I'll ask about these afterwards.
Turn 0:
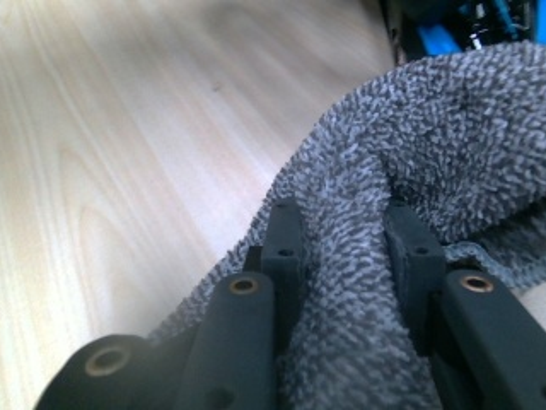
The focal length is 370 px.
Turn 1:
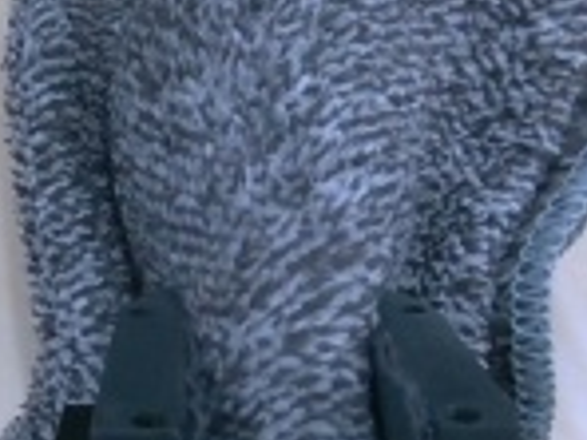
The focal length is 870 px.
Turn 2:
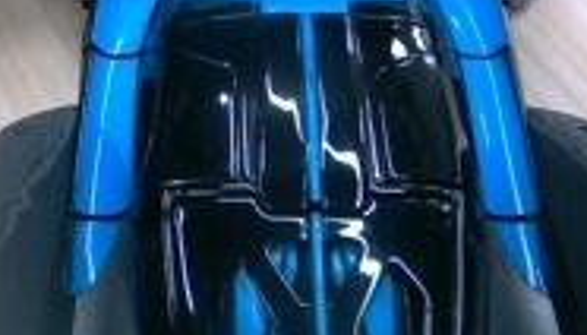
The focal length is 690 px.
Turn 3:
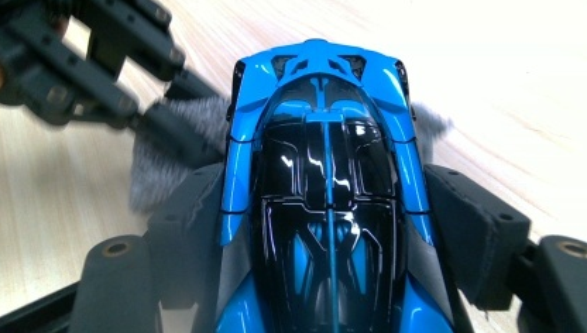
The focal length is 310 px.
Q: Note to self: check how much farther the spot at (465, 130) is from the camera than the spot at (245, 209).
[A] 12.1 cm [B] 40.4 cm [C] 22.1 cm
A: [A]
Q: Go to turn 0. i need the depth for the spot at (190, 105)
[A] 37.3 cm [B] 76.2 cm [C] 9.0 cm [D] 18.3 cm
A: [D]
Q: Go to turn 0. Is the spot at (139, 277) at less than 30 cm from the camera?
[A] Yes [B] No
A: [A]
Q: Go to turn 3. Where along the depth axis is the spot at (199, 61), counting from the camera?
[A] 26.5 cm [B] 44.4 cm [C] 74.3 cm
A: [A]
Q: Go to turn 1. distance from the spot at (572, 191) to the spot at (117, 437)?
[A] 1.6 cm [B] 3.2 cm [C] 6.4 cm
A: [C]
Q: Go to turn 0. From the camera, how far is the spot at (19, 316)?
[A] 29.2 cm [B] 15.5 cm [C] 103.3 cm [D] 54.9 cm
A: [B]
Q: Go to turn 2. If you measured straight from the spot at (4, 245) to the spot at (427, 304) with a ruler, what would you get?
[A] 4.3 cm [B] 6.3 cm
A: [A]
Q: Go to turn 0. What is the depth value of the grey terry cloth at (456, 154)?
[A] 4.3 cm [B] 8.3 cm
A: [B]
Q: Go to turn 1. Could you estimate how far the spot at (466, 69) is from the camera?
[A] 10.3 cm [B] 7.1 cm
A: [A]
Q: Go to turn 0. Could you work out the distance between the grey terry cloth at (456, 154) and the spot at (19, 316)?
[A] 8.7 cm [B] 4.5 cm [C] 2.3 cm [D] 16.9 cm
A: [D]
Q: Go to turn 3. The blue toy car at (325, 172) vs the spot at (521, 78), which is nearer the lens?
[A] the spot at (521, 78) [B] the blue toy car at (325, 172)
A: [B]
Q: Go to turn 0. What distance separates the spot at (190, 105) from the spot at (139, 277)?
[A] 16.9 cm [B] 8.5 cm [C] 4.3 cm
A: [B]
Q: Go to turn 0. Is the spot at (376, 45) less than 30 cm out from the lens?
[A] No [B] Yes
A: [B]
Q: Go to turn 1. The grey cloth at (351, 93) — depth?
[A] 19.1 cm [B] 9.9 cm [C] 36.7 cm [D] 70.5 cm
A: [B]
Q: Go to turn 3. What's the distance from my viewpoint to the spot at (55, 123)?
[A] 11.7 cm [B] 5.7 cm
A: [A]
